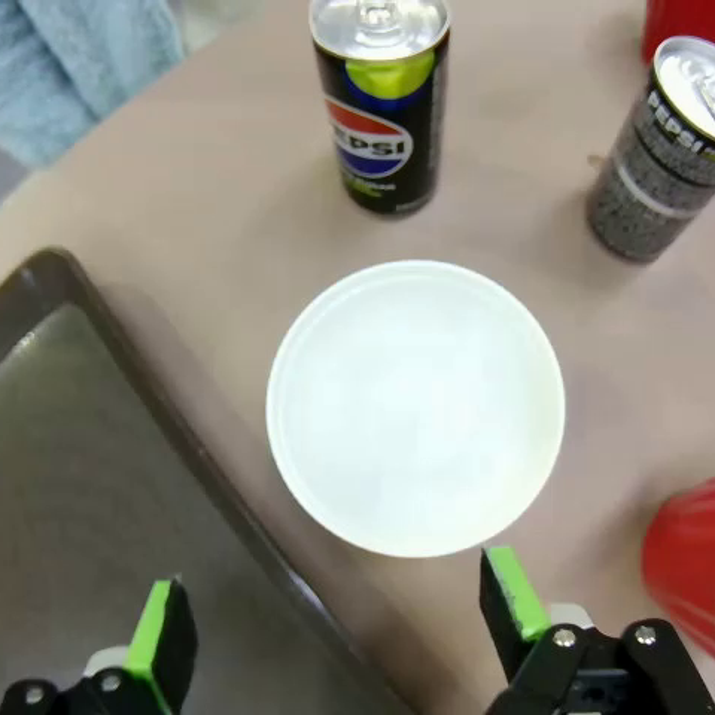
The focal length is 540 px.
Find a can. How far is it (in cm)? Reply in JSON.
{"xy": [380, 48], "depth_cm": 15.9}
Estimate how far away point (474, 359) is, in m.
0.205
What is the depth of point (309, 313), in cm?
20.8
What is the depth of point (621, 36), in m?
0.270
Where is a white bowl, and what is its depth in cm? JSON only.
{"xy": [417, 386], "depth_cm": 20.9}
